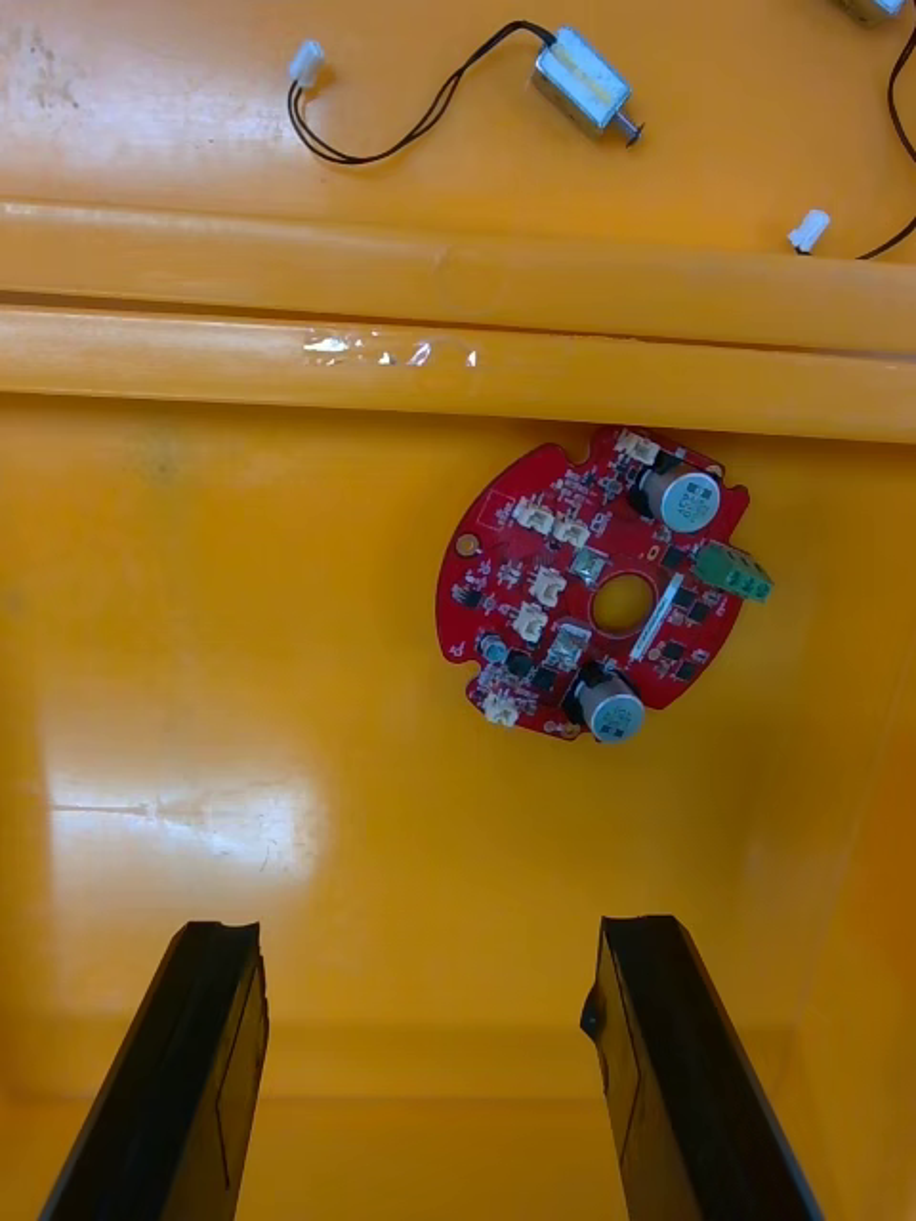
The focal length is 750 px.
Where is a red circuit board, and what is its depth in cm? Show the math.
Pixel: (485, 579)
Edges: (530, 728), (655, 435)
Span in the image = sqrt((655 - 530)**2 + (728 - 435)**2) = 319 px
True span ~ 9.0 cm
Depth = focal length * true span / span in the image = 750 * 9.0 / 319 = 21.2 cm
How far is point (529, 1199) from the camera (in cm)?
26.8
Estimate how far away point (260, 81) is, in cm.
17.3
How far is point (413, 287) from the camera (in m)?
0.129
